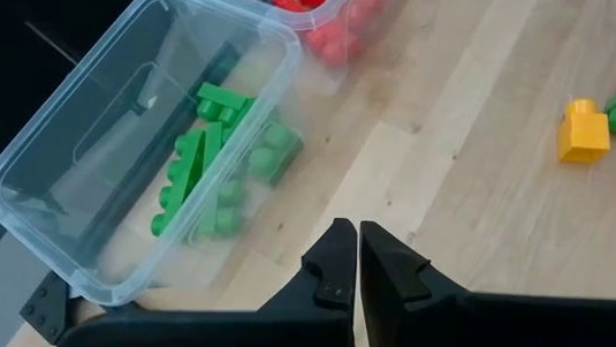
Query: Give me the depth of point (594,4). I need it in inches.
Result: 16.7
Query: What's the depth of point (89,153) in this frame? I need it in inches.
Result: 15.3
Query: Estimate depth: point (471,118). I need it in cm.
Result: 40.4
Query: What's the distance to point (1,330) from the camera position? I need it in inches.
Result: 56.8
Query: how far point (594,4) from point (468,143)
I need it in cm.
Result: 22.9
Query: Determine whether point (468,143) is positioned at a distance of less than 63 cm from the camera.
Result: yes
